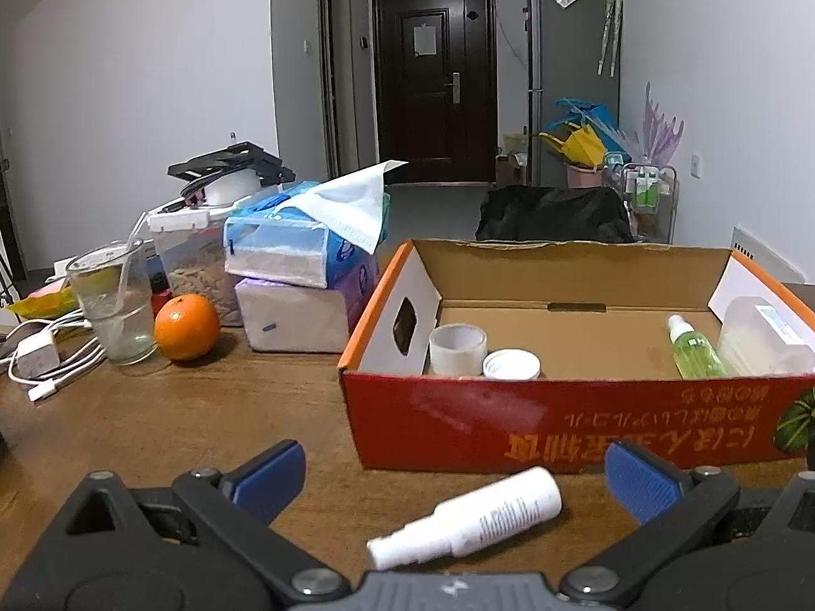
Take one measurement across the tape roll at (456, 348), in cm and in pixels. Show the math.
Actual size: about 4.4 cm
Edges: (429, 350), (487, 350)
Size in the image = 487 - 429 = 58 px
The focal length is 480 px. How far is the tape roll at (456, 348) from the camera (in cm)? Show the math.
Depth = focal length * actual size / size in the image = 480 * 4.4 / 58 = 36.4 cm
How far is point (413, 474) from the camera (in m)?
0.273
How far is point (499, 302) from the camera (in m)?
0.464
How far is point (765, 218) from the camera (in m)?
1.148
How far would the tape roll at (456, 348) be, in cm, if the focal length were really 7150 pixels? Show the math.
Depth = focal length * actual size / size in the image = 7150 * 4.4 / 58 = 542.4 cm
